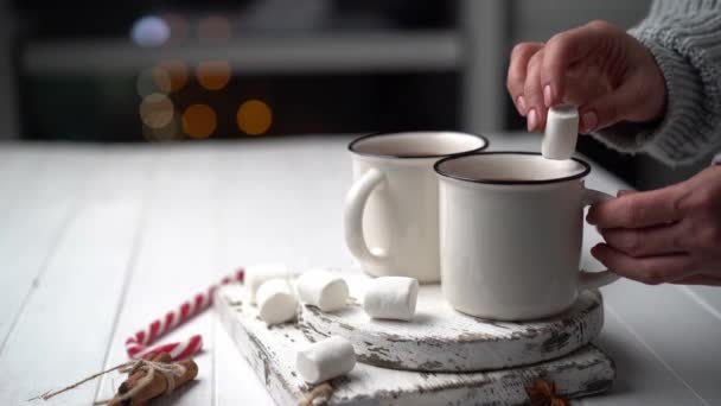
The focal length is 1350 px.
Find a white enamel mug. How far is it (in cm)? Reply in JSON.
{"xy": [514, 233], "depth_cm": 71.5}
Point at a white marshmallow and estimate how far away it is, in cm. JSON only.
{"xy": [325, 360], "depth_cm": 70.1}
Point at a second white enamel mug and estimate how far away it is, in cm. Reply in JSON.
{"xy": [399, 201], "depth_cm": 79.3}
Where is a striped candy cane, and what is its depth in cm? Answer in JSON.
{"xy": [172, 322], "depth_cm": 84.1}
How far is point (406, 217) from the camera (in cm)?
79.4
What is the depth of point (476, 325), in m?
0.731
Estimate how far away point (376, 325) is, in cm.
74.0
